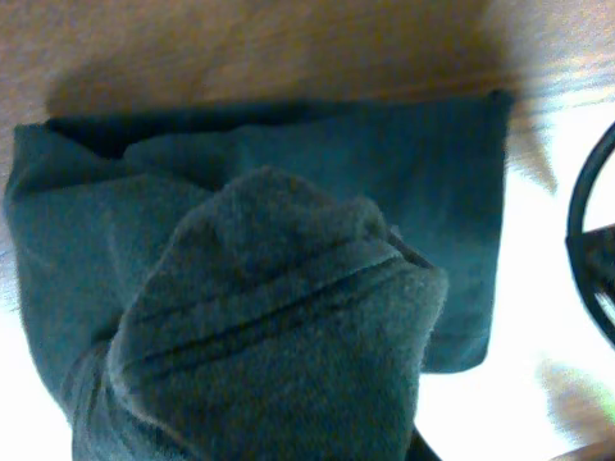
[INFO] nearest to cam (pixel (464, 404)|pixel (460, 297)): pixel (460, 297)
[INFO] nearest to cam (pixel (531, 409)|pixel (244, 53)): pixel (244, 53)
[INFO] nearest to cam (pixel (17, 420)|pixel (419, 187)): pixel (419, 187)
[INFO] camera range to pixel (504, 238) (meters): 0.250
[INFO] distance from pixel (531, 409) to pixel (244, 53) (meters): 0.315
